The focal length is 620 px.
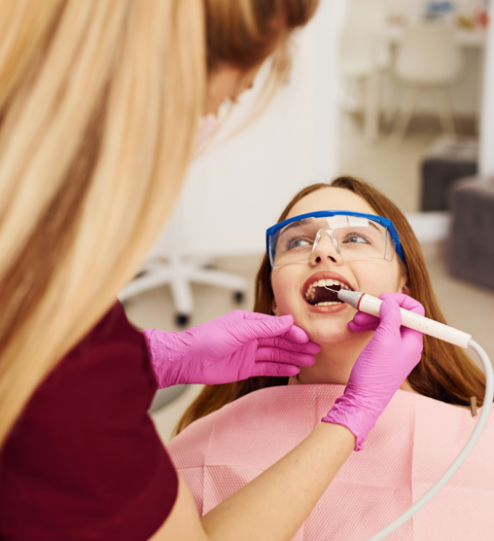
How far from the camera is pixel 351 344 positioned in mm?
1248

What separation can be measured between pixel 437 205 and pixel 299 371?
2.81 metres

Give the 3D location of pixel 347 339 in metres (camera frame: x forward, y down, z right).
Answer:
(1.20, 0.13, 0.19)

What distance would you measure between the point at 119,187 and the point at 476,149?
3534 millimetres

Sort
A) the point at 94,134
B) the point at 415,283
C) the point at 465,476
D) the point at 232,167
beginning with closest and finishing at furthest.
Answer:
the point at 94,134 → the point at 465,476 → the point at 415,283 → the point at 232,167

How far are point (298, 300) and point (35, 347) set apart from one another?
2.31ft

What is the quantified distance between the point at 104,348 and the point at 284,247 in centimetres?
71

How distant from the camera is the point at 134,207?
616mm

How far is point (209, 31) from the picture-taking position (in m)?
0.65

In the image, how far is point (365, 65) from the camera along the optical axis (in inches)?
137

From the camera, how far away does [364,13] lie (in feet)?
11.1

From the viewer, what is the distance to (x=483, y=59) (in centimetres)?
359

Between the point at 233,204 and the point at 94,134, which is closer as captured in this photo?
the point at 94,134

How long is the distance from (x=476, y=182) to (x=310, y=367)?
248 centimetres

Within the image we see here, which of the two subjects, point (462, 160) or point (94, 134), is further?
point (462, 160)

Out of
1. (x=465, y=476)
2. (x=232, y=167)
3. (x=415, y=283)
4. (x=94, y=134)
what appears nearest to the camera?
(x=94, y=134)

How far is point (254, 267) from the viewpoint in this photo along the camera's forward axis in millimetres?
3713

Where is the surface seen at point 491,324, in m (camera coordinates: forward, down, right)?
(2.96, 0.26, 1.17)

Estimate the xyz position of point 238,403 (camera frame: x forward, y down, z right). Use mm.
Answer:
(1296, 277, -17)

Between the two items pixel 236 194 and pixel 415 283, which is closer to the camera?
pixel 415 283

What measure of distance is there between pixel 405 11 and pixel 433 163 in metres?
0.89

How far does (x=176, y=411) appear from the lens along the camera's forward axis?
95.5 inches

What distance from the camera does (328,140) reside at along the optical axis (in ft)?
11.5
